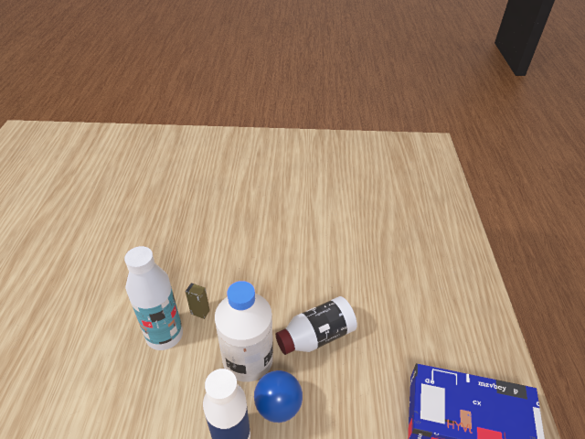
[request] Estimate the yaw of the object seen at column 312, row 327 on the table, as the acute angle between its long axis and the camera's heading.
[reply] 61°
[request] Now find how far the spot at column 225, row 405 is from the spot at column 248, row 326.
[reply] 90 mm
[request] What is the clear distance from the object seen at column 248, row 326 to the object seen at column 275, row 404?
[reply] 15 mm
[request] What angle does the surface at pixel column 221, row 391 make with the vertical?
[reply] 90°
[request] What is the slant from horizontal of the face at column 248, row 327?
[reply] 55°
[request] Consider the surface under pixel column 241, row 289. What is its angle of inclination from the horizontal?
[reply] 0°
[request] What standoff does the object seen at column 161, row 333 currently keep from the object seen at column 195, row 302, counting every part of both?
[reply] 19 mm
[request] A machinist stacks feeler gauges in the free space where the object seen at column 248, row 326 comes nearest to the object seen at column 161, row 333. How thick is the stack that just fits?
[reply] 63 mm
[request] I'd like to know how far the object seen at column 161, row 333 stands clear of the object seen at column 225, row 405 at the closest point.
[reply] 122 mm
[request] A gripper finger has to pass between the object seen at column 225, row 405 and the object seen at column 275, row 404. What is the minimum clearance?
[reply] 13 mm
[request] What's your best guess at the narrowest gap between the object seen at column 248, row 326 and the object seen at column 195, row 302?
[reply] 54 mm
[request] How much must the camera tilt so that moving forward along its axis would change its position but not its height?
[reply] 45°
